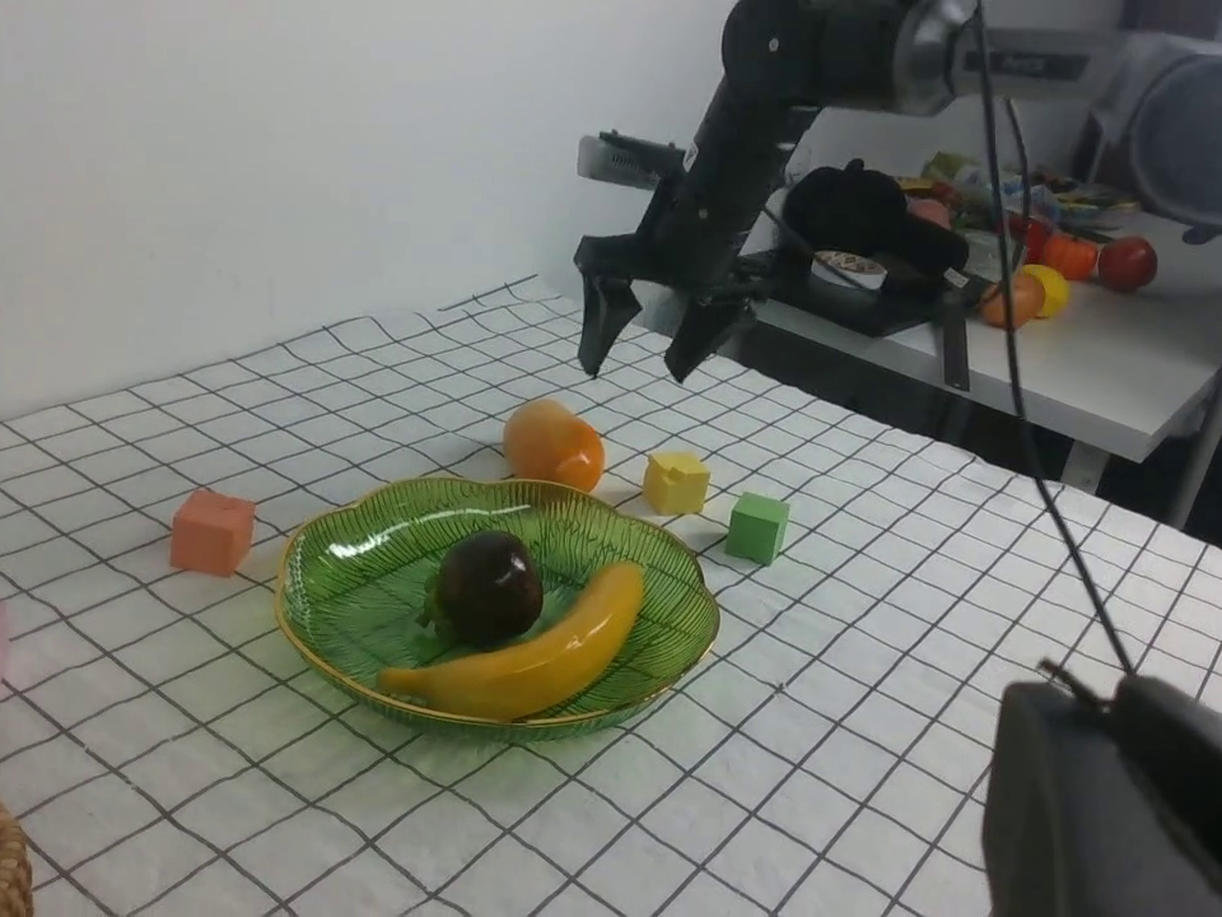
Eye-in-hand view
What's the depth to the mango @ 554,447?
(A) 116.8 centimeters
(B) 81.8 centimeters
(B) 81.8 centimeters
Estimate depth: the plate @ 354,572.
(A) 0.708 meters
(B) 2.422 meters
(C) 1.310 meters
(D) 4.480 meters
(A) 0.708 meters
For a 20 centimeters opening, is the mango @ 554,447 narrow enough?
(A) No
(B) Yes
(B) Yes
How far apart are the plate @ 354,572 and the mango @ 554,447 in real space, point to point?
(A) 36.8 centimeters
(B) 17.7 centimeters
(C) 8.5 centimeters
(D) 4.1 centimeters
(B) 17.7 centimeters
